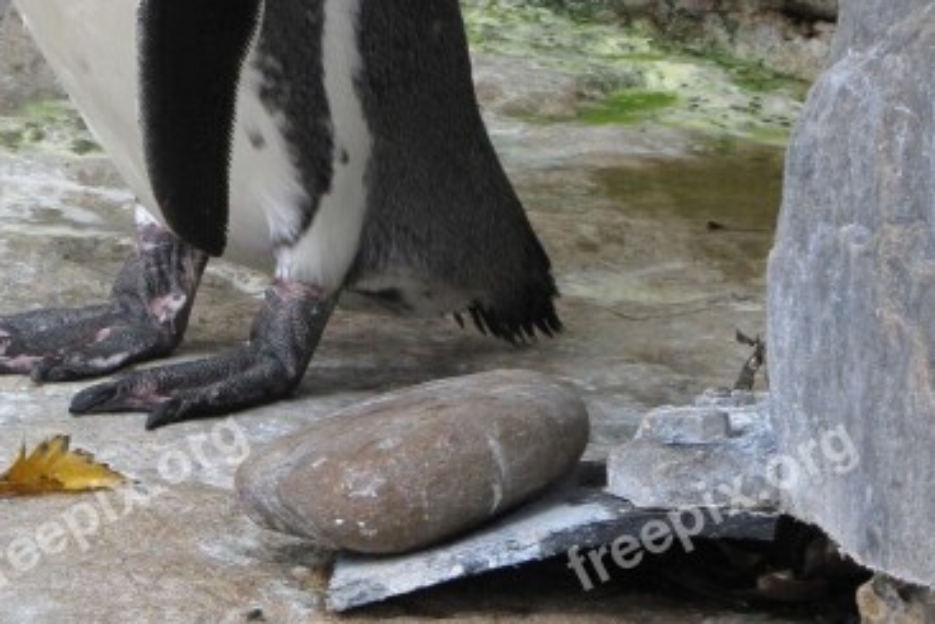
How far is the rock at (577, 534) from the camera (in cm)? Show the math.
Edges: (325, 590), (773, 514)
Actual size ~ 33.0 cm
Size in pixels = sqrt((773 - 325)**2 + (590 - 514)**2) = 454 px
Focal length ~ 5820 px
Distance = focal length * actual size / size in pixels = 5820 * 33.0 / 454 = 423.0 cm
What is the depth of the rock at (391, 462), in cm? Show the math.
Edges: (247, 512), (588, 409)
Actual size ~ 26.2 cm
Size in pixels = sqrt((588 - 247)**2 + (512 - 409)**2) = 356 px
Distance = focal length * actual size / size in pixels = 5820 * 26.2 / 356 = 428.3 cm
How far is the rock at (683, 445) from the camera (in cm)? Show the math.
Edges: (607, 458), (777, 458)
Actual size ~ 12.3 cm
Size in pixels = 777 - 607 = 170 px
Distance = focal length * actual size / size in pixels = 5820 * 12.3 / 170 = 421.1 cm
